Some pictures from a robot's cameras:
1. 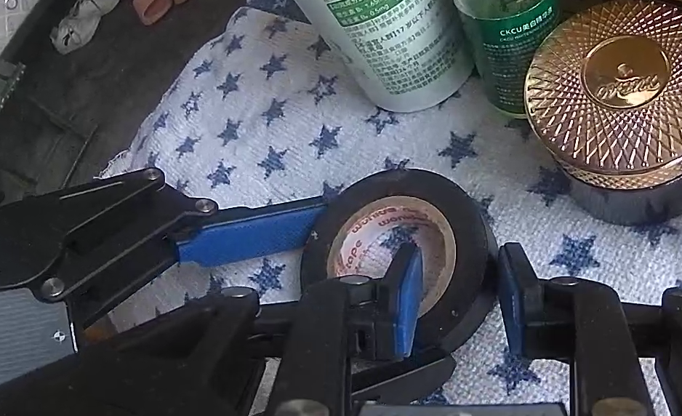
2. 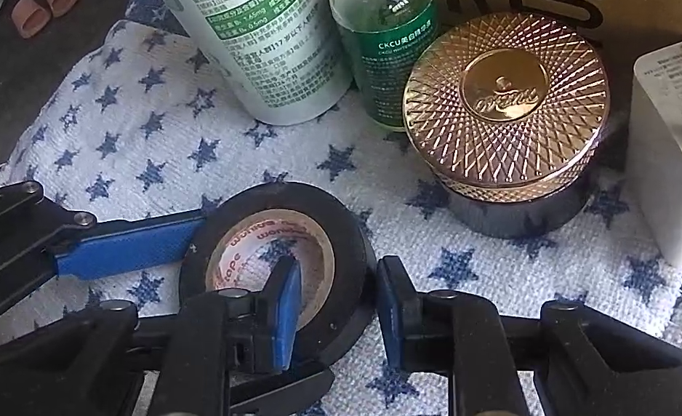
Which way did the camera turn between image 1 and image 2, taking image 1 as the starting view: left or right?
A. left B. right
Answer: B. right
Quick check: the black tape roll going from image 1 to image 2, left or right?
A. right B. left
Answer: B. left
